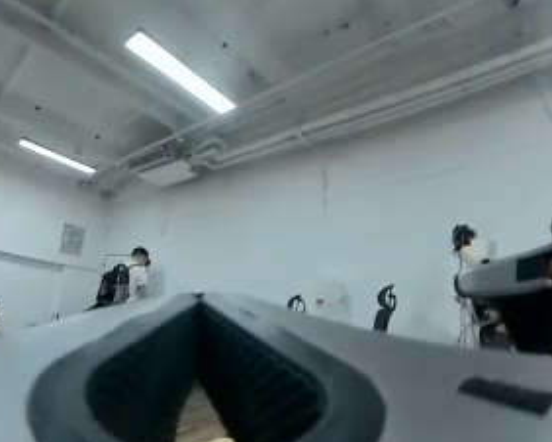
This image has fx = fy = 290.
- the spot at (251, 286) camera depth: 3630 mm.
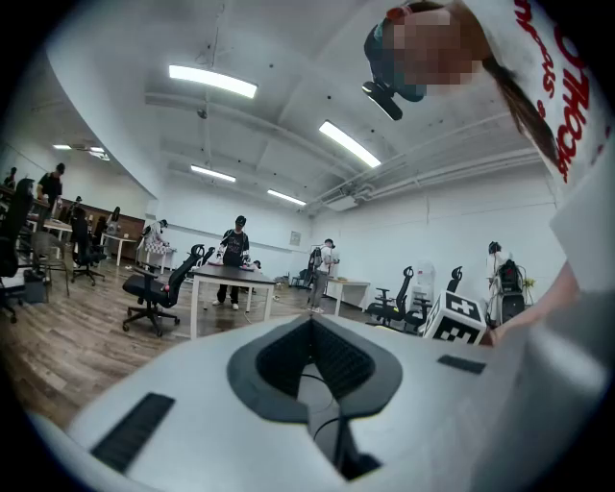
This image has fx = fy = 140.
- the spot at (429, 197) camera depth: 2443 mm.
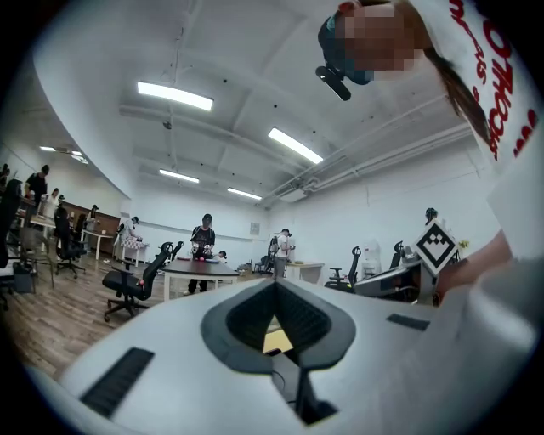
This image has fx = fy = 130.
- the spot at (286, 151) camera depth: 3264 mm.
